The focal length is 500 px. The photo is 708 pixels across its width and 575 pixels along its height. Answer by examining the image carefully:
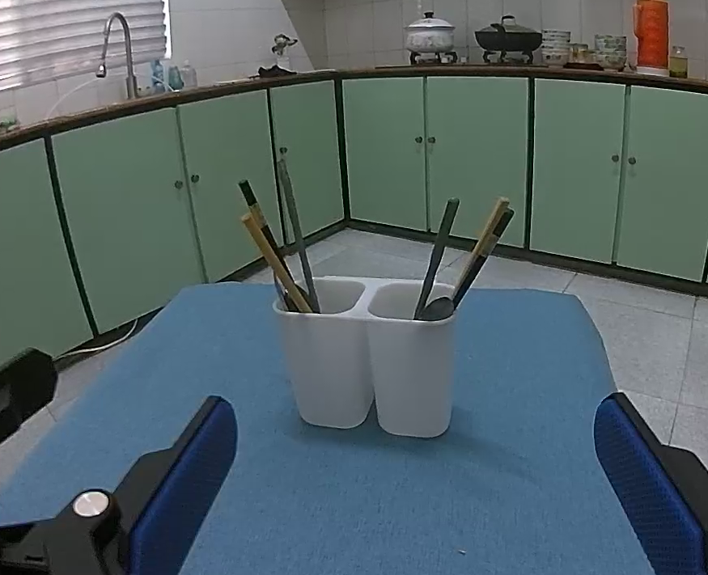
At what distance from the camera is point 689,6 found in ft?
4.98

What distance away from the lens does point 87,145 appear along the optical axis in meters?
1.39

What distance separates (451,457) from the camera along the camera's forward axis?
40.3 cm

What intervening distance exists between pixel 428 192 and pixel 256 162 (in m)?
0.76

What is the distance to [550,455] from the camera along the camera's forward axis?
1.261ft

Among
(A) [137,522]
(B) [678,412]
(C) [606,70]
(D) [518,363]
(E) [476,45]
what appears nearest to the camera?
(A) [137,522]

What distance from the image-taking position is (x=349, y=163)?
7.795ft

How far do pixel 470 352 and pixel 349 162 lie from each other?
1.96 meters

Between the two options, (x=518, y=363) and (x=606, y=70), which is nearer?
(x=518, y=363)

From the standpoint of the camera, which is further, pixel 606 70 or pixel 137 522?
pixel 606 70

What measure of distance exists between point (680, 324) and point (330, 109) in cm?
175.2

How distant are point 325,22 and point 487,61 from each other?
1.23 meters

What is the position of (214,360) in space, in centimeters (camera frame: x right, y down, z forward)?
(-16.7, 8.6, 57.1)

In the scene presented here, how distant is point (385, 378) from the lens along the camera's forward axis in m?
0.41

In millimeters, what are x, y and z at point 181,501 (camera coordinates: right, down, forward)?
(-36, 44, 91)

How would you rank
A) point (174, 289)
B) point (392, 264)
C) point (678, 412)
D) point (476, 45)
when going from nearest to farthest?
point (678, 412) < point (174, 289) < point (392, 264) < point (476, 45)

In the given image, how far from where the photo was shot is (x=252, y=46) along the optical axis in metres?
2.39

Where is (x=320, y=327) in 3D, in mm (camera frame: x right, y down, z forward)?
(-27, 32, 401)

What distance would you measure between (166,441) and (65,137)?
1.29 meters

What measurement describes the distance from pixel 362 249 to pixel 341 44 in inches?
54.47

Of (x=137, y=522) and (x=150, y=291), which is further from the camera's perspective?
(x=150, y=291)

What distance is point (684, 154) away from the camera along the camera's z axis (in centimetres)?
139.1

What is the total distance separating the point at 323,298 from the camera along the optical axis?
1.505 feet
